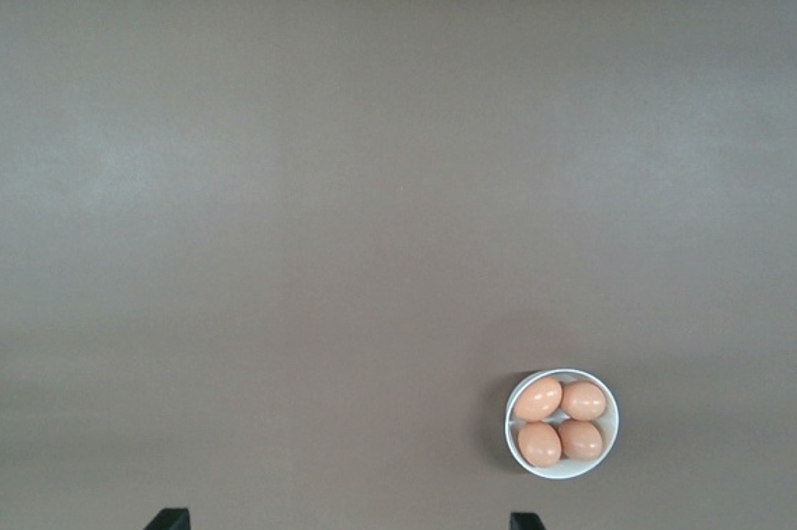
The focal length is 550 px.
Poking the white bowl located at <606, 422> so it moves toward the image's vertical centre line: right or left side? Right
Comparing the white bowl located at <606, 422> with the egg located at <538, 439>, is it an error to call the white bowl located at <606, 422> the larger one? No
